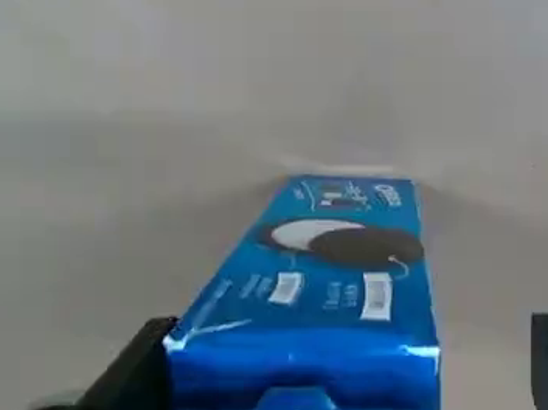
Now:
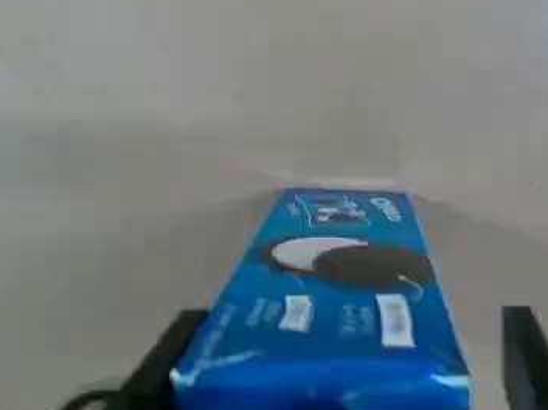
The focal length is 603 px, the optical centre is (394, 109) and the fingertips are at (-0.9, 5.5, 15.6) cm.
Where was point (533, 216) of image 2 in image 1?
[535, 205]
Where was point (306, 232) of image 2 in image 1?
[308, 215]
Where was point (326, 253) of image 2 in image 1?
[323, 235]
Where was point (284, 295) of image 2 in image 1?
[278, 272]
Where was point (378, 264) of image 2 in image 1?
[370, 246]
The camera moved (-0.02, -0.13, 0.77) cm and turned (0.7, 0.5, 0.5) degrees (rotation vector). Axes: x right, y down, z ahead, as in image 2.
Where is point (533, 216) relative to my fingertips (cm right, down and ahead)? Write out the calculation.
Same point in image 1: (535, 205)
Lens distortion: small
Without the rotation = (535, 205) rotated by (-0.7, -0.5, -0.5) degrees = (531, 211)
Parallax in y = 211 - 216 = -5 px, too small to triangulate
Estimated depth: about 29.4 cm
Right of the camera = (x - centre x) * depth / focal length = (533 - 394) * 29.4 / 603 = 6.8 cm
Down from the camera = (y - centre y) * depth / focal length = (216 - 109) * 29.4 / 603 = 5.2 cm
Offset = (right, down, depth) - fingertips = (6.8, 5.2, 29.4) - (-0.9, 5.5, 15.6) = (7.7, -0.3, 13.8) cm
Between the fingers? no
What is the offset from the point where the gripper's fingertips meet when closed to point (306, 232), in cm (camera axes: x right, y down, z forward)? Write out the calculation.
Same point in image 1: (308, 215)
Lens distortion: small
Without the rotation = (308, 215) rotated by (-0.7, -0.5, -0.5) degrees = (303, 224)
Parallax in y = 224 - 232 = -8 px, too small to triangulate
Estimated depth: about 22.1 cm
Right of the camera = (x - centre x) * depth / focal length = (306 - 394) * 22.1 / 603 = -3.2 cm
Down from the camera = (y - centre y) * depth / focal length = (232 - 109) * 22.1 / 603 = 4.5 cm
Offset = (right, down, depth) - fingertips = (-3.2, 4.5, 22.1) - (-0.9, 5.5, 15.6) = (-2.3, -1.0, 6.5) cm
Between the fingers? no
